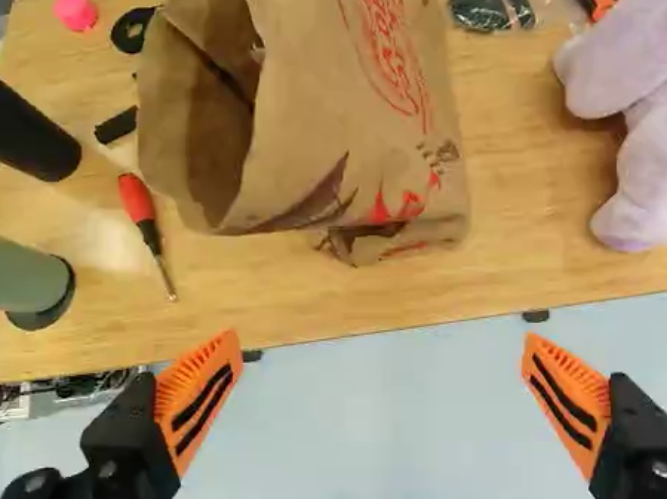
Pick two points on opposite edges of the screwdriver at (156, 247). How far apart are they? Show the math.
Actual span ≈ 16.8 cm
Edge pixels: (126, 173), (177, 300)
Span in the image = √((177 − 126)² + (300 − 173)²) = 137 px
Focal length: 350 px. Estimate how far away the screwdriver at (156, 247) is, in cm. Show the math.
Distance = focal length × actual span ÷ span in the image = 350 × 16.8 ÷ 137 = 42.9 cm
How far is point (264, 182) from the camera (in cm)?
11.8
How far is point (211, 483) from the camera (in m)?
0.997
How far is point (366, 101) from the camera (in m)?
0.180
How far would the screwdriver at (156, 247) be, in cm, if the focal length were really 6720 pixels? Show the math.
Distance = focal length × actual span ÷ span in the image = 6720 × 16.8 ÷ 137 = 824.1 cm
